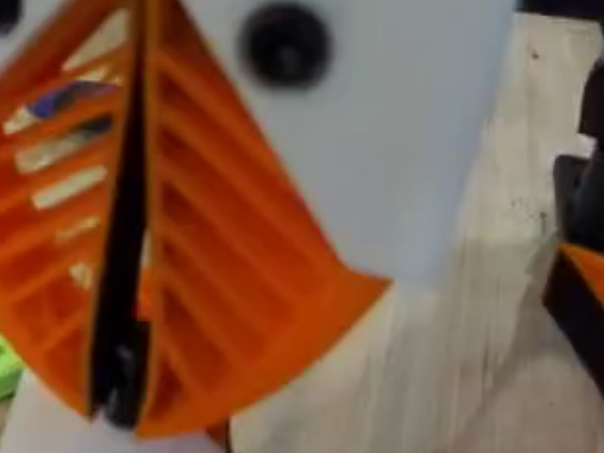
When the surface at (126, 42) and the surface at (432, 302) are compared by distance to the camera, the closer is the surface at (126, 42).
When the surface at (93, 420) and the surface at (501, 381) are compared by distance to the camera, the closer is the surface at (93, 420).
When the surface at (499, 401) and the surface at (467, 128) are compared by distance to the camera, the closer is the surface at (467, 128).
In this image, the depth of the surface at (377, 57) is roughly 9.4cm.
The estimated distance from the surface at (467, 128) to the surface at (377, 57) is 1.6cm.
